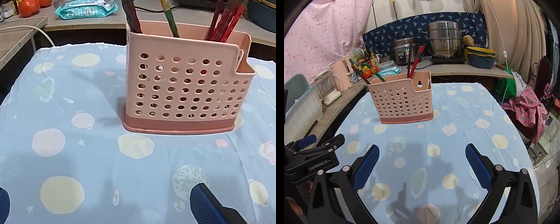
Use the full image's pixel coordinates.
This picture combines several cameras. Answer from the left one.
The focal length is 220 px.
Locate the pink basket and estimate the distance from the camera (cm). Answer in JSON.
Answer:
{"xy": [186, 89], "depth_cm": 28.6}

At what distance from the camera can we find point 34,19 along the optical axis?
0.591m

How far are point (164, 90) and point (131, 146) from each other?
0.285 ft

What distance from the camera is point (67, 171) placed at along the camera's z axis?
0.859ft

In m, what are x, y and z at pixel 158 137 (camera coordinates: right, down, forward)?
(0.030, 0.037, 0.315)

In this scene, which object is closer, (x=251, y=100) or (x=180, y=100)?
(x=180, y=100)

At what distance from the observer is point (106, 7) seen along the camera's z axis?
0.674m

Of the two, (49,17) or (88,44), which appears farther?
(49,17)

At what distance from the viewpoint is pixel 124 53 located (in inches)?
19.87

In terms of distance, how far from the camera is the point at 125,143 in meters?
0.302

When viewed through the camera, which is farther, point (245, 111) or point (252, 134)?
point (245, 111)

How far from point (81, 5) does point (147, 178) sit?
23.50 inches

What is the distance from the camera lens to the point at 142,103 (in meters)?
0.298

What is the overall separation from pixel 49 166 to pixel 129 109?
132 mm

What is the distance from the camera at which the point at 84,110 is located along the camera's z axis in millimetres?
346

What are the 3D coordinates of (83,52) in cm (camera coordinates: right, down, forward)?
(-12.6, -14.3, 49.9)

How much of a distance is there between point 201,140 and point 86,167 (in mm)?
167

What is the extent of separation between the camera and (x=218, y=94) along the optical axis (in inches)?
11.56
